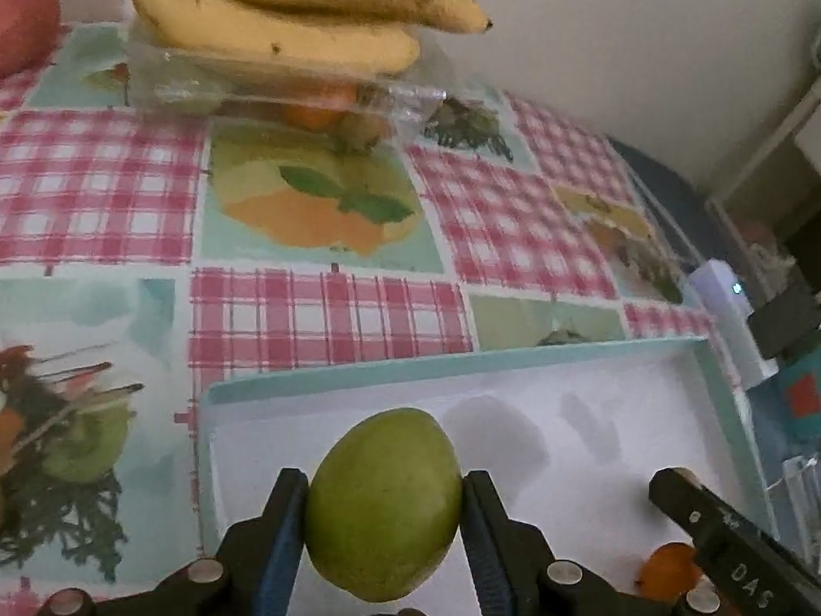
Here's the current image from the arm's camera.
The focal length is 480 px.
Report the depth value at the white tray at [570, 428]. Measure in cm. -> 21.6 cm.
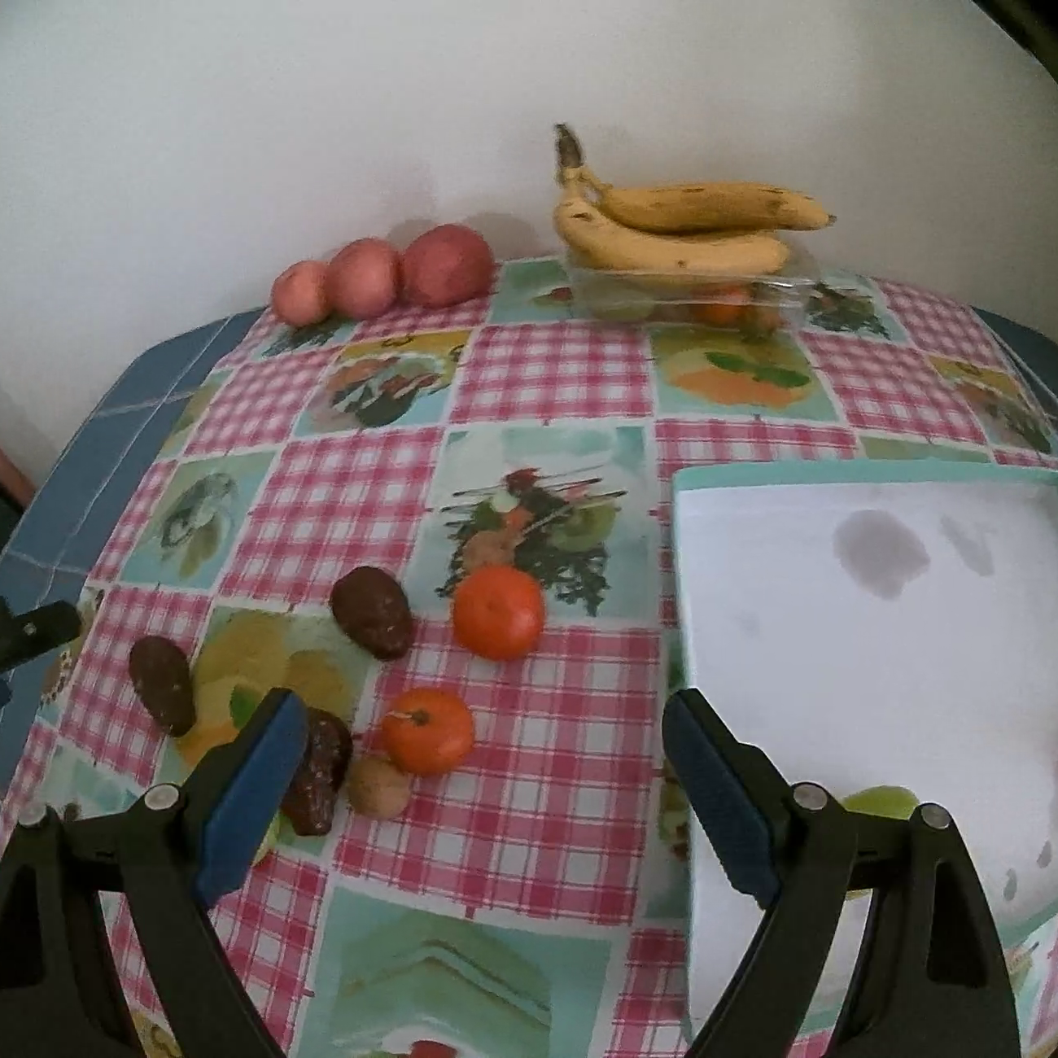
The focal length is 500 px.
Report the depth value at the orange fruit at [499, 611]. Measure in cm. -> 19.5 cm.
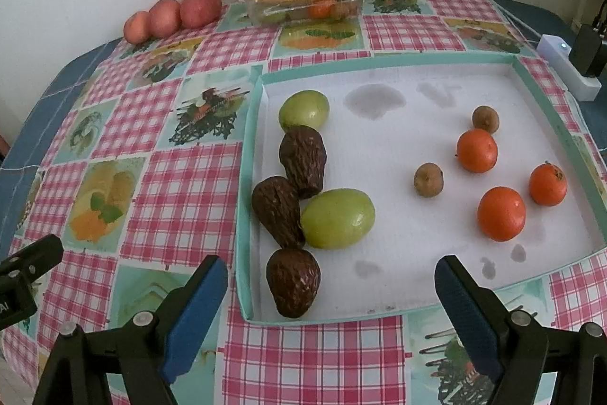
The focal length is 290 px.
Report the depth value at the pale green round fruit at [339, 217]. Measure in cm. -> 18.4 cm.
